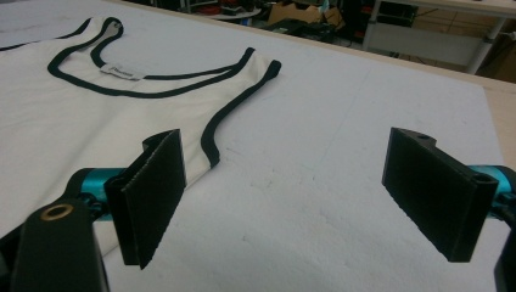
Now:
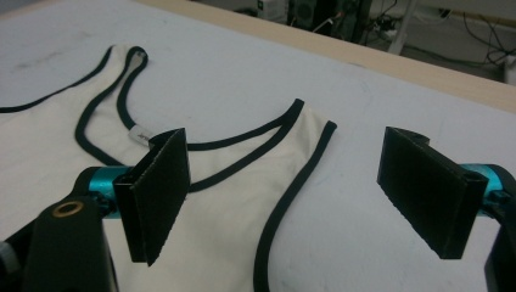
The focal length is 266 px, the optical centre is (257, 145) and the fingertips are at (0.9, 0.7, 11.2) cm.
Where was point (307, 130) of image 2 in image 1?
[256, 66]
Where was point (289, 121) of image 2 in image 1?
[239, 65]
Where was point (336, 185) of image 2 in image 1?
[279, 100]
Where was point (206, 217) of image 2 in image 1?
[164, 110]
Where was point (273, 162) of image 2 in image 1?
[227, 85]
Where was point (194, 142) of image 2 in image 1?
[159, 75]
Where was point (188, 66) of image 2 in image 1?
[159, 37]
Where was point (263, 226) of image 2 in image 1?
[213, 116]
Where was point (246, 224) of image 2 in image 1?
[199, 114]
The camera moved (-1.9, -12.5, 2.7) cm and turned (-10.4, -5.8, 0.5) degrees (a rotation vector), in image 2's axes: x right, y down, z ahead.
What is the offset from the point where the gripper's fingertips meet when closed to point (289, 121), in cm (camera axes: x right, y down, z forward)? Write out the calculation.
Match in image 1: (239, 65)
Lens distortion: small
Without the rotation = (239, 65) rotated by (10.4, 5.8, -0.5) degrees = (265, 9)
Shift in y = 9 − 121 = -112 px
Pixels from centre = 9 − 145 = -136 px
Depth = (focal length × move down − pixels from centre × move ahead) / shift = (266 × (-12.5) − (-136) × 2.7) / (-112) = (-3325 − (-367.2)) / (-112) = -2957.8 / (-112) = 26.4 cm
Right of the camera = (x − centre x) × depth / focal length = (289 − 257) × 26.4 / 266 = 3.2 cm
Down from the camera = (y − centre y) × depth / focal length = (121 − 145) × 26.4 / 266 = -2.4 cm
Offset = (right, down, depth) − fingertips = (3.2, -2.4, 26.4) − (0.9, 0.7, 11.2) = (2.3, -3.1, 15.2) cm
Between the fingers? no
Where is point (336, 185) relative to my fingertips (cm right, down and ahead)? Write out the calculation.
Match in image 1: (279, 100)
Lens distortion: small
Without the rotation = (279, 100) rotated by (10.4, 5.8, -0.5) degrees = (308, 47)
Shift in y = 47 − 185 = -138 px
Pixels from centre = 47 − 145 = -98 px
Depth = (focal length × move down − pixels from centre × move ahead) / shift = (266 × (-12.5) − (-98) × 2.7) / (-138) = (-3325 − (-264.6)) / (-138) = -3060.4 / (-138) = 22.2 cm
Right of the camera = (x − centre x) × depth / focal length = (336 − 257) × 22.2 / 266 = 6.6 cm
Down from the camera = (y − centre y) × depth / focal length = (185 − 145) × 22.2 / 266 = 3.3 cm
Offset = (right, down, depth) − fingertips = (6.6, 3.3, 22.2) − (0.9, 0.7, 11.2) = (5.7, 2.6, 11.0) cm
Between the fingers? no
